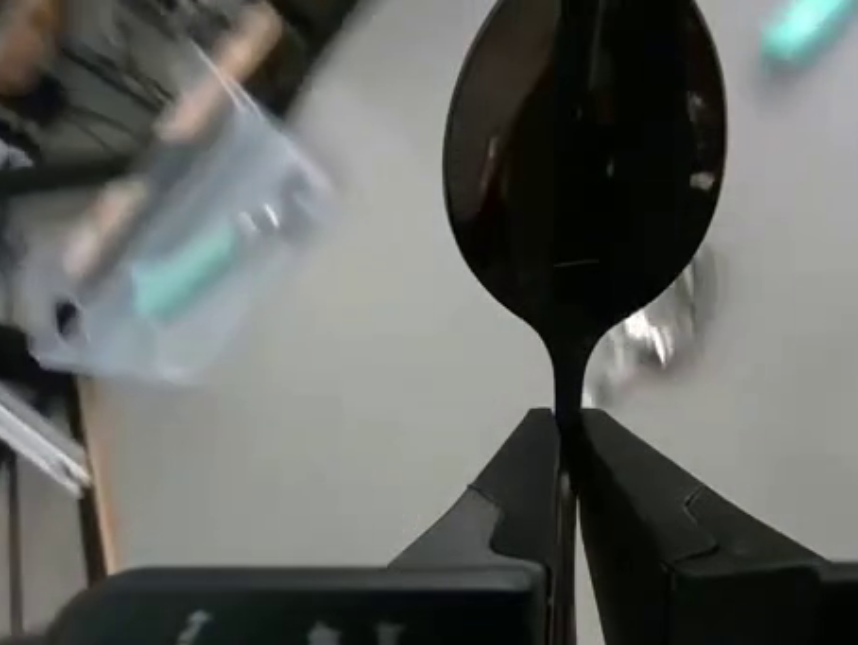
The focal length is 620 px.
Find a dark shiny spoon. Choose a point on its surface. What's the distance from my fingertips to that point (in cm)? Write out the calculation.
Where the fingertips would meet: at (580, 439), depth ≈ 10.9 cm
Dark shiny spoon: at (584, 142), depth ≈ 9.0 cm
Forward = object depth - fingertip depth = 9.0 - 10.9 = -1.9 cm
Right of the fingertips ≈ -0.1 cm
Down from the fingertips ≈ -4.7 cm
Distance = √(forward² + right² + down²) = √((-1.9)² + (-0.1)² + (-4.7)²) = 5.1 cm
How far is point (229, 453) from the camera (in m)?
0.366
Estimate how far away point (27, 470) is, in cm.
49.7
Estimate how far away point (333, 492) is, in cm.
31.0
